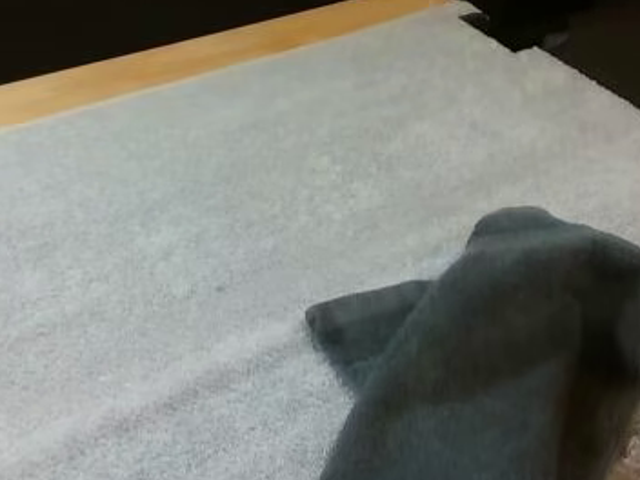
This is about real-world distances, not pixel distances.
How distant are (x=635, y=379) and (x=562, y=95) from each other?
0.33 meters

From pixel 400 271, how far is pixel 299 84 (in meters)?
0.23

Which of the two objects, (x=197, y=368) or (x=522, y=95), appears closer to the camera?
(x=197, y=368)

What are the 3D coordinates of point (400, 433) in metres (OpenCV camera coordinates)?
(0.039, 0.092, 0.527)

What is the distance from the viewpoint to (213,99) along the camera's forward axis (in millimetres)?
791

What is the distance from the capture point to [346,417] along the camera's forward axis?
1.764 feet

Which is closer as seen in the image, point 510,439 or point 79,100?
point 510,439

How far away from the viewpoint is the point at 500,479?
0.51 metres

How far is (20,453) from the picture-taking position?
1.666 feet

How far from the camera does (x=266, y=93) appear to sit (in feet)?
2.64

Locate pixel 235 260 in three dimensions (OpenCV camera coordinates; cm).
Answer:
(-4.8, 1.2, 63.8)

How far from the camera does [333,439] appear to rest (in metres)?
0.53

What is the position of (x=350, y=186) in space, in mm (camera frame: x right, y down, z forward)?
(19, -35, 713)

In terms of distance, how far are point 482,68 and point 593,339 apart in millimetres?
330

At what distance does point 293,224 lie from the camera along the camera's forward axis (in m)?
0.67

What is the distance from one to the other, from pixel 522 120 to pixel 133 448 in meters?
0.41

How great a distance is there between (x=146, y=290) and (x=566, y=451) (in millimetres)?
240

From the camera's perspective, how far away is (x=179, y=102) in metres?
0.78

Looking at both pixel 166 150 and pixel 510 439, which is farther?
pixel 166 150

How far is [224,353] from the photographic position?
57.1 cm
